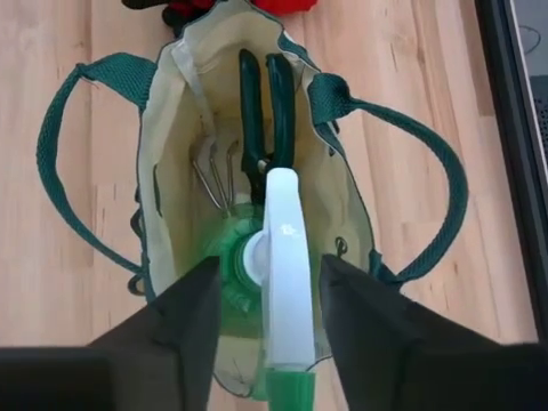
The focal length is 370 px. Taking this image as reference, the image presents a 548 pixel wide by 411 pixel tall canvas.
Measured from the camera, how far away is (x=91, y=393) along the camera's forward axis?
0.03 metres

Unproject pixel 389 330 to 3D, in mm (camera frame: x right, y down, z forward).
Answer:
(21, 22, 69)

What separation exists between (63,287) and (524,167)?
42.7 centimetres

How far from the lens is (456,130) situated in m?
0.38

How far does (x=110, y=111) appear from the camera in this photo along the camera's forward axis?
0.33 metres

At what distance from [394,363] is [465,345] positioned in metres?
0.01

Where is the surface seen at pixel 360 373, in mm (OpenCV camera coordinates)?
(18, 36, 80)

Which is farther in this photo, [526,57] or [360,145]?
[526,57]

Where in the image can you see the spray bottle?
(274,268)

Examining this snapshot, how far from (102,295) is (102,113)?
0.17 m

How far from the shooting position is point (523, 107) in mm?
373

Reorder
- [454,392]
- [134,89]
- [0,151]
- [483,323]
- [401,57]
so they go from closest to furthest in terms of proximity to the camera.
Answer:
1. [454,392]
2. [134,89]
3. [0,151]
4. [483,323]
5. [401,57]

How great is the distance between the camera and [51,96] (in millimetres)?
326

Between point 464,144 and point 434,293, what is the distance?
0.15 metres

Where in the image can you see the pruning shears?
[282,105]

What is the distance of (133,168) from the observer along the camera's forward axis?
326 millimetres

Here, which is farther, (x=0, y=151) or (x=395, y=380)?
(x=0, y=151)

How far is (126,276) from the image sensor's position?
311 millimetres

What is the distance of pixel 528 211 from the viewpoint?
36.0cm
